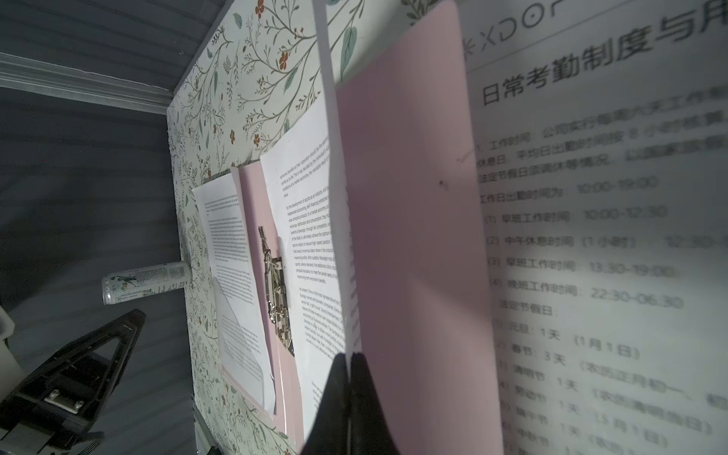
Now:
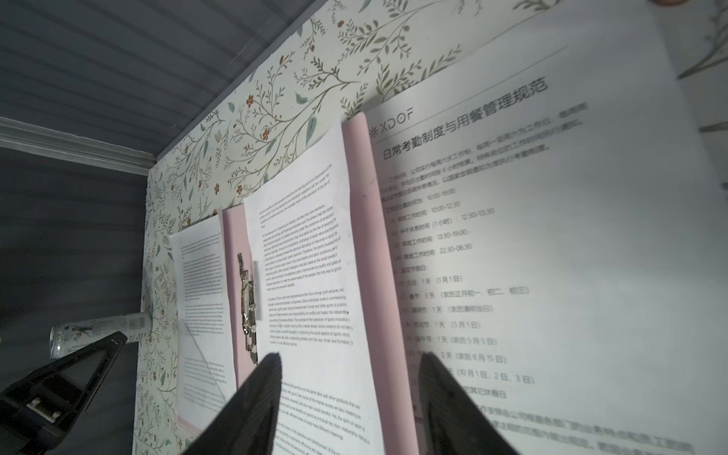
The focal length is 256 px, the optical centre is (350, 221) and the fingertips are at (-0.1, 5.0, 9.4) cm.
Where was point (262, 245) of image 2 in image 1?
[287, 220]
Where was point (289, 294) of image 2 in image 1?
[321, 291]
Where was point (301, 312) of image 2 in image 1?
[335, 322]
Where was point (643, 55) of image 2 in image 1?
out of view
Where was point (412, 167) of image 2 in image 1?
[548, 124]
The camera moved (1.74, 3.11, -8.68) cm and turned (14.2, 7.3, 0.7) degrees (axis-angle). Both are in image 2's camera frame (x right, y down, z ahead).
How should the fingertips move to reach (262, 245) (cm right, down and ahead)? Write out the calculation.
In image 1: (287, 220)
Lens distortion: small
Corrected for the turn = (287, 220) rotated by (-14.2, -7.3, -0.7) degrees = (249, 287)
Shift in y = 287 - 245 = 42 px
Pixels from centre = 287 - 221 = 66 px
Depth = (focal length × move down - pixels from centre × move ahead) / shift = (256 × 3.11 - 66 × (-8.68)) / 42 = (796.16 - (-572.88)) / 42 = 1369.04 / 42 = 32.6 cm
Right of the camera ≈ -11.2 cm
Down from the camera ≈ 2.8 cm
From the fingertips = (right, down, depth) - fingertips = (-11.2, 2.8, 32.6) - (-0.1, 5.0, 9.4) = (-11.1, -2.2, 23.2) cm
Is that point where the fingertips would close? no
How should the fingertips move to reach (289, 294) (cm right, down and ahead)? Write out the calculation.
In image 1: (321, 291)
Lens distortion: small
Corrected for the turn = (321, 291) rotated by (-14.2, -7.3, -0.7) degrees = (283, 369)
Shift in y = 369 - 294 = 75 px
Pixels from centre = 369 - 221 = 148 px
Depth = (focal length × move down - pixels from centre × move ahead) / shift = (256 × 3.11 - 148 × (-8.68)) / 75 = (796.16 - (-1284.64)) / 75 = 2080.8 / 75 = 27.7 cm
Right of the camera ≈ -6.6 cm
Down from the camera ≈ 7.3 cm
From the fingertips = (right, down, depth) - fingertips = (-6.6, 7.3, 27.7) - (-0.1, 5.0, 9.4) = (-6.5, 2.3, 18.3) cm
Is that point where the fingertips would close? no
